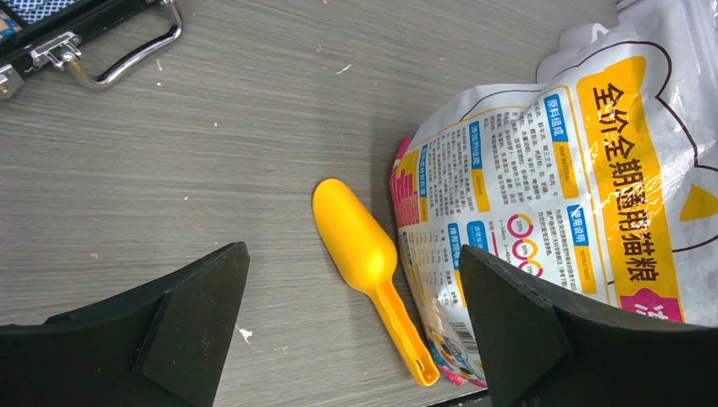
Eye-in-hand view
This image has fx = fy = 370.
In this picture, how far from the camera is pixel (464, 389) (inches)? 16.7 inches
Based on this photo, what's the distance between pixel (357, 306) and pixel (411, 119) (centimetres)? 23.1 centimetres
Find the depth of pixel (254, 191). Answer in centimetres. 34.1 centimetres
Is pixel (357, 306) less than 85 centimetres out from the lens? yes
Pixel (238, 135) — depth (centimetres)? 34.2 centimetres
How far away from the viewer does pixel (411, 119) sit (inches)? 17.7 inches
